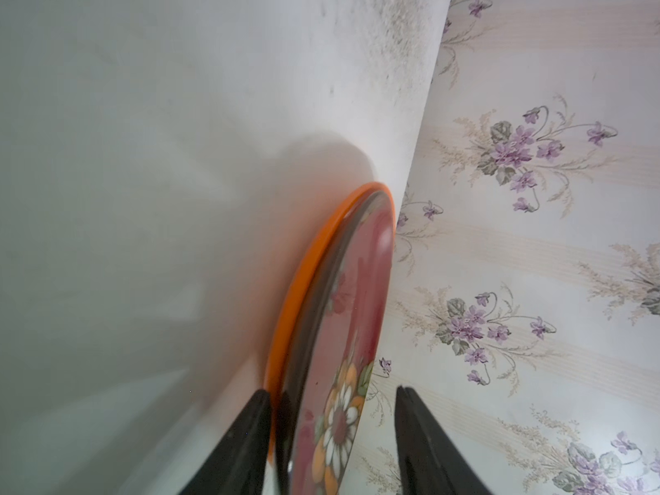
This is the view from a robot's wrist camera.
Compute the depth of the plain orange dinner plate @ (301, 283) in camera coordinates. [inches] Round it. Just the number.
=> 4
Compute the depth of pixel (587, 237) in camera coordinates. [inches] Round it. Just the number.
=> 12
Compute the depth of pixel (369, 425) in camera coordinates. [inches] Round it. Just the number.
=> 16
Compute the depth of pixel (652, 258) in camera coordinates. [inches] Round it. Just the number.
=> 11
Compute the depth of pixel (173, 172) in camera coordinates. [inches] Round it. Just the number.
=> 3
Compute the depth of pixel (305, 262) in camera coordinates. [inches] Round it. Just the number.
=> 4
